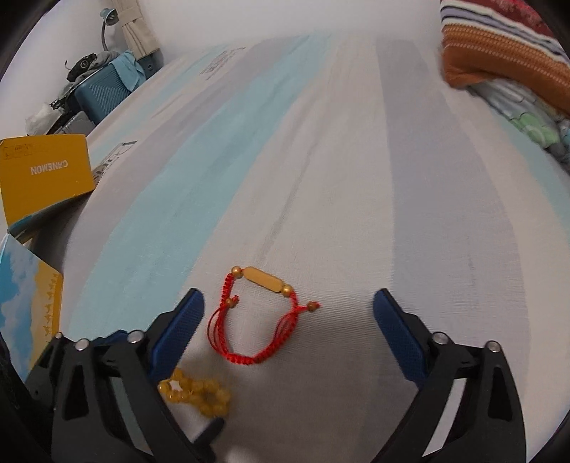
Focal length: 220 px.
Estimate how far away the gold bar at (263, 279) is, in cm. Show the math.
Physical span ≈ 3.0 cm
Endpoints: (243, 269), (282, 288)
Apparent span = √((282 - 243)² + (288 - 269)²) = 43 px
Depth = focal length · physical span / apparent span = 220 · 3.0 / 43 = 15.3 cm
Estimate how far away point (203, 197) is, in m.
0.21
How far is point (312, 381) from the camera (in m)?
0.11
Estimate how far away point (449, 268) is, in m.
0.13
